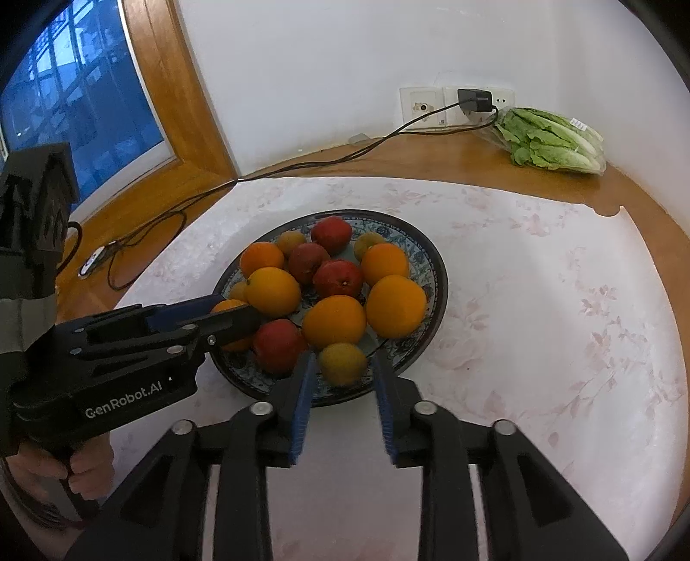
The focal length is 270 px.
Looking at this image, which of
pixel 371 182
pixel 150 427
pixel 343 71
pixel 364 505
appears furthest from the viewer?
pixel 343 71

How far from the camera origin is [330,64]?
1.095 feet

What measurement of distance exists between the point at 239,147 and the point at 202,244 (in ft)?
0.794

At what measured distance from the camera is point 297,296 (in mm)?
175

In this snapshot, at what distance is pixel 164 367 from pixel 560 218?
1.080 feet

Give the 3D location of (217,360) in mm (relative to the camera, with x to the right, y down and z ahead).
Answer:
(-82, 46, 152)

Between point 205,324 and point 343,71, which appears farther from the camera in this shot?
point 343,71

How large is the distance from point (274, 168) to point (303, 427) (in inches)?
18.09

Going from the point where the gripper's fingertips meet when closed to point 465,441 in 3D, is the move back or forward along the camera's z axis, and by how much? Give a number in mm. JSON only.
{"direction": "back", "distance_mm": 66}

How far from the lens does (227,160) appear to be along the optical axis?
420 millimetres

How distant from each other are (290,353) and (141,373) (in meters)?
0.082

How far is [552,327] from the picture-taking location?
0.137 metres

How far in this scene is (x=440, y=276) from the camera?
16.3cm

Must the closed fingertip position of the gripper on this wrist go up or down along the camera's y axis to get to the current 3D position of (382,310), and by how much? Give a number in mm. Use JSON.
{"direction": "up", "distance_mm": 25}

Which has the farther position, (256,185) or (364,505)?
(256,185)

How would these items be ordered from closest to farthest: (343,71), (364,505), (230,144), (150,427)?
(364,505), (150,427), (343,71), (230,144)

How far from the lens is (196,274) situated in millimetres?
253

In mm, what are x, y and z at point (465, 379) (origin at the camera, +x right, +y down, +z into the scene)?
(68, 51, 134)

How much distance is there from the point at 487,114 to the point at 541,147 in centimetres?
19.2

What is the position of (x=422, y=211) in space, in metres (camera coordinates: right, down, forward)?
(0.077, -0.078, 0.250)

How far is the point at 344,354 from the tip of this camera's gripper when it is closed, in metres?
0.009

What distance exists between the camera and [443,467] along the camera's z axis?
0.169 feet

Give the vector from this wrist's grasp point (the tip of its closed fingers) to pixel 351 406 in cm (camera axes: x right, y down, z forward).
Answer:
(0.2, 2.9, 1.0)

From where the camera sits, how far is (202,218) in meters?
0.352

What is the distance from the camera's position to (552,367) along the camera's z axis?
0.120m

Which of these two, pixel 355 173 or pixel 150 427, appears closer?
pixel 150 427

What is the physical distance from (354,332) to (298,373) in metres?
0.048
